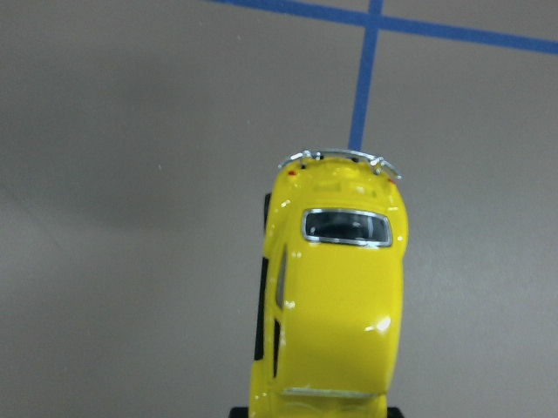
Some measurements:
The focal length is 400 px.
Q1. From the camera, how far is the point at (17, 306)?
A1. Approximately 28.7 cm

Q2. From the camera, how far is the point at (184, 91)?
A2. Approximately 28.4 cm

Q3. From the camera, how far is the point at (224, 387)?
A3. Approximately 31.5 cm

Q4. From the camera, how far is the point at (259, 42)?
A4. Approximately 28.6 cm

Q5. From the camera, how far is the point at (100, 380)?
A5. Approximately 30.1 cm

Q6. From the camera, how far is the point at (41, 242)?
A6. Approximately 28.4 cm

